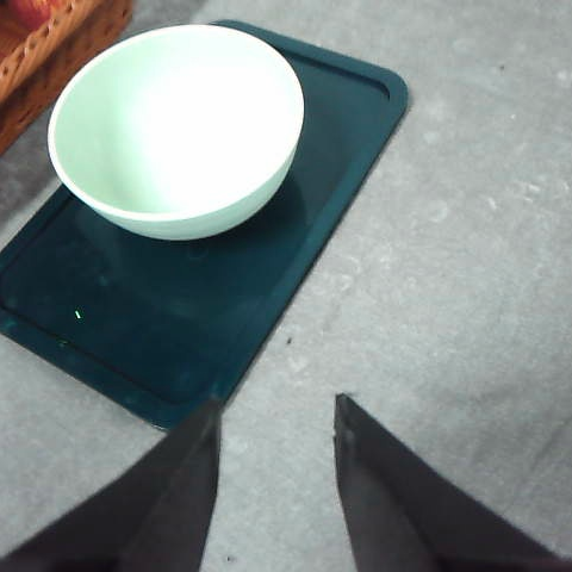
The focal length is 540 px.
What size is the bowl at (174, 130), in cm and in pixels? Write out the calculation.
Physical size: about 13.4 cm
Edges: (59, 95), (291, 161)
Size in pixels = sqrt((291 - 59)^2 + (161 - 95)^2) = 241 px
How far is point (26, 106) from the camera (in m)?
0.355
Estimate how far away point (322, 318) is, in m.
0.292
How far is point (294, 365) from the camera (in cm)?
28.1
